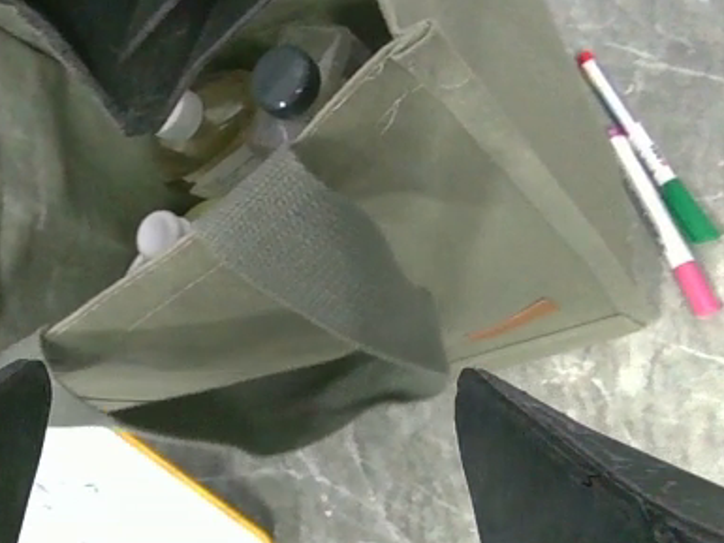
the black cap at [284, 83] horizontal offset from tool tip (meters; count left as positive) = -0.01
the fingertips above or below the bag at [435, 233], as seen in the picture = below
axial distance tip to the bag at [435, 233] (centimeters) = 13
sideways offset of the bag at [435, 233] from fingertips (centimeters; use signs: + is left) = -7
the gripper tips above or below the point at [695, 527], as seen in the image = above
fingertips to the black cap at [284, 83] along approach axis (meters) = 0.23
